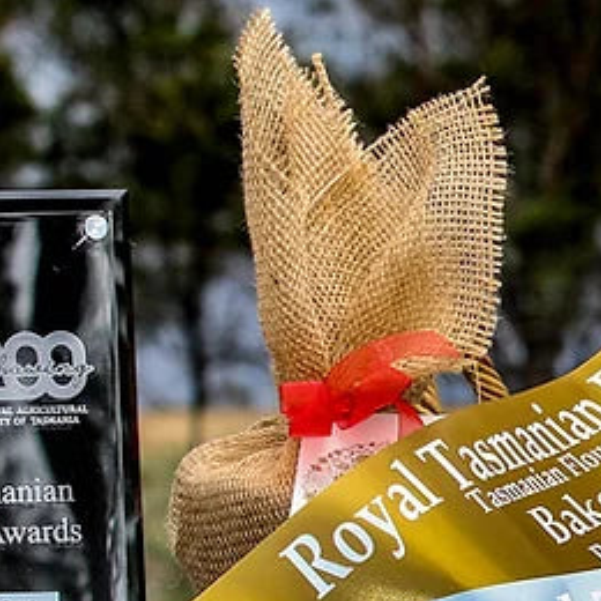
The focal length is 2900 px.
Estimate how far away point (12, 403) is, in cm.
111.3
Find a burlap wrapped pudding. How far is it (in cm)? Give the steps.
Position in the image: (345, 271)
Endpoints: (202, 585), (433, 100)
Span in pixels = √((433 − 202)² + (585 − 100)²) = 537 px
Physical span ≈ 21.6 cm
Distance = focal length × physical span / span in pixels = 2900 × 21.6 / 537 = 116.6 cm
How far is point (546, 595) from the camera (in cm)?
104.9
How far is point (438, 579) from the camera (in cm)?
108.6
